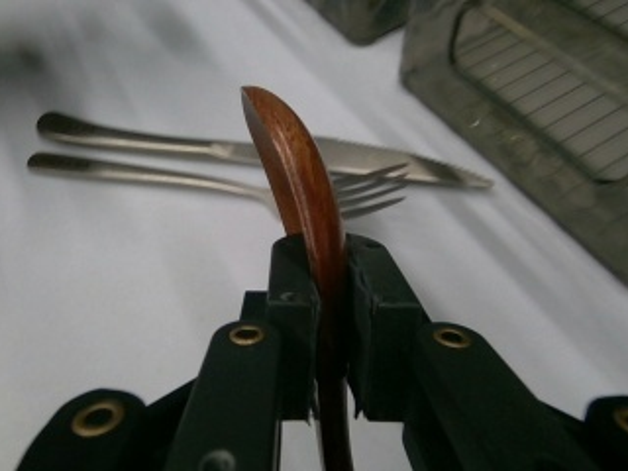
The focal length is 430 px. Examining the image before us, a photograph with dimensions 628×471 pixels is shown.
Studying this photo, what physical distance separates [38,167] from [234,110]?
106 mm

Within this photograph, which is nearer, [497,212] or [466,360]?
[466,360]

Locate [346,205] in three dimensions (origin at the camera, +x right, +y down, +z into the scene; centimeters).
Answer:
(1.4, -1.4, 19.1)

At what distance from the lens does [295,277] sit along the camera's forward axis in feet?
0.264

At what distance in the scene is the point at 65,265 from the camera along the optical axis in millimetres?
184

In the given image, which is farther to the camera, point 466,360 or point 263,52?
point 263,52

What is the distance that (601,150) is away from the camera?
0.485 feet

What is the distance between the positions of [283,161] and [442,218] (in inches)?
4.41

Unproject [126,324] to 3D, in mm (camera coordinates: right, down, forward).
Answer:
(-77, 36, 169)

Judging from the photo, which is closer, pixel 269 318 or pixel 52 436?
pixel 52 436

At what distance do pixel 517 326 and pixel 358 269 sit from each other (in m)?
0.103

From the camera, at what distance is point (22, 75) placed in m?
0.252

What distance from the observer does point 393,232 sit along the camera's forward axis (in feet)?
0.602

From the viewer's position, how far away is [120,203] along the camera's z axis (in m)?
0.199

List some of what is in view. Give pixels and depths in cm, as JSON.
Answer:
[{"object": "curved reddish-brown wooden spoon", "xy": [299, 185], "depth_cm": 8.9}]

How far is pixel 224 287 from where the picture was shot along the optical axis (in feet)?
0.574

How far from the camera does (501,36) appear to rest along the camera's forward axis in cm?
15.7

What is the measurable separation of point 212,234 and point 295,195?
0.350 ft
